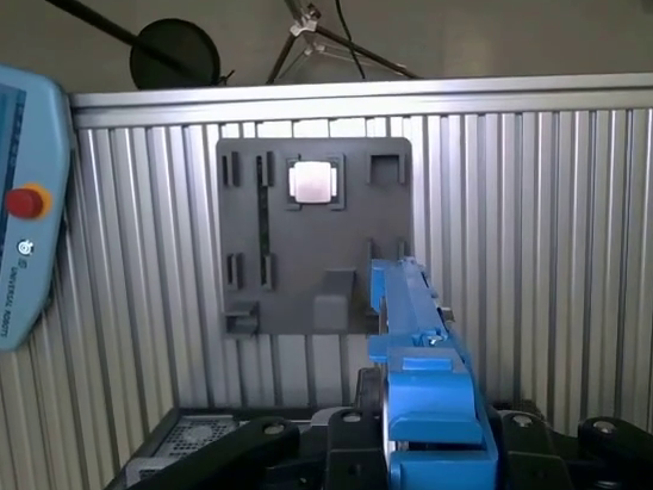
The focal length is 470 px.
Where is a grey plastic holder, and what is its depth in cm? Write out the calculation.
Pixel: (312, 208)
Edge pixels: (221, 237), (412, 233)
Span in pixels = √((412 - 221)² + (237 - 233)²) = 191 px
Actual span ≈ 20.6 cm
Depth = focal length · actual span / span in pixels = 470 · 20.6 / 191 = 50.7 cm
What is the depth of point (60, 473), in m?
0.551
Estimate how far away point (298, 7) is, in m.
0.839
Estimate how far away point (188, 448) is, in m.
0.479
